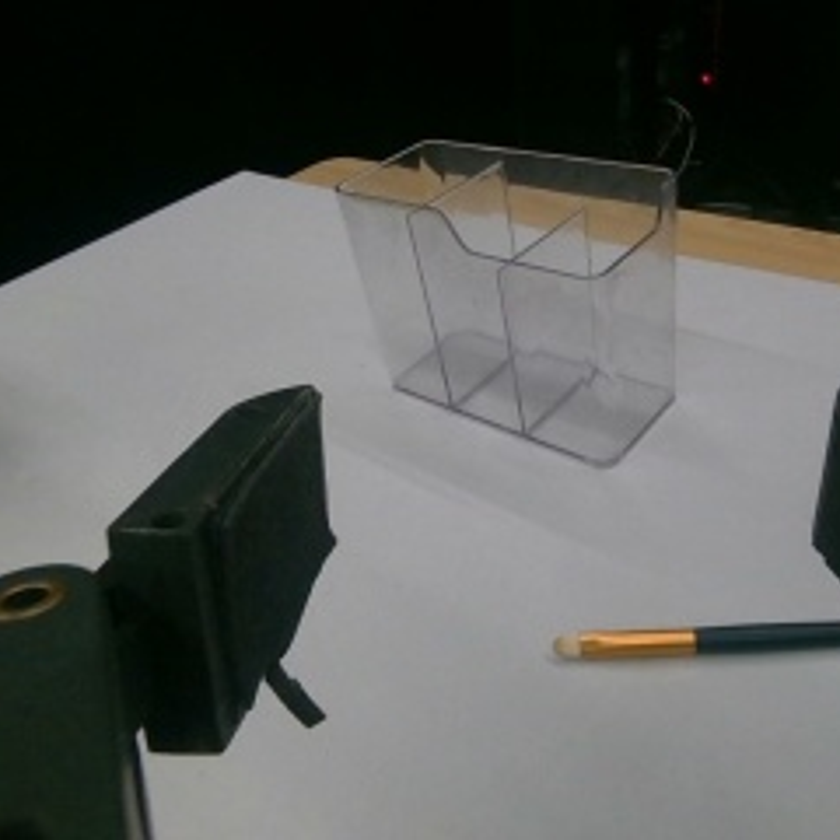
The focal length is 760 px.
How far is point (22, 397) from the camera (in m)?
0.412
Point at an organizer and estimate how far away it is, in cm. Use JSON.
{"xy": [484, 351], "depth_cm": 30.9}
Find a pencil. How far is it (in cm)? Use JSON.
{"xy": [810, 635], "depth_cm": 22.8}
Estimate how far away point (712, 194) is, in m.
2.030
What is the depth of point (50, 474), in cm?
35.5
